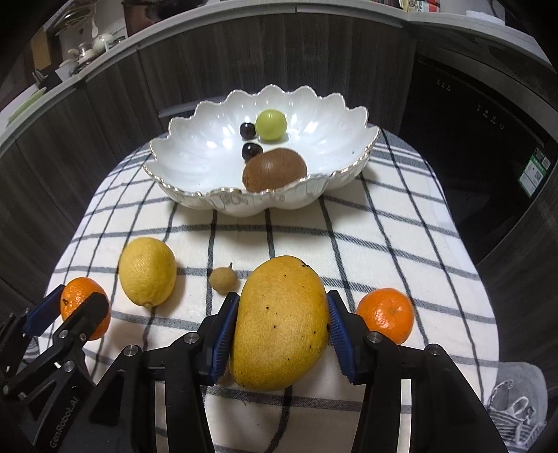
the kiwi at pixel (274, 168) camera range: 18.8 cm
the checked cloth at pixel (384, 227) camera range: 20.9 cm
the green grape at pixel (271, 124)/the surface at (454, 300) farther from lens: the green grape at pixel (271, 124)
Euclidean distance the mango at pixel (280, 322) to the orange at pixel (385, 313): 8.0 cm
the white scalloped bowl at pixel (195, 160) camera distance: 27.8 cm
the mango at pixel (280, 322) depth estimate: 8.8 cm
the orange at pixel (385, 313)-the surface at (417, 273) closer to camera: the orange at pixel (385, 313)
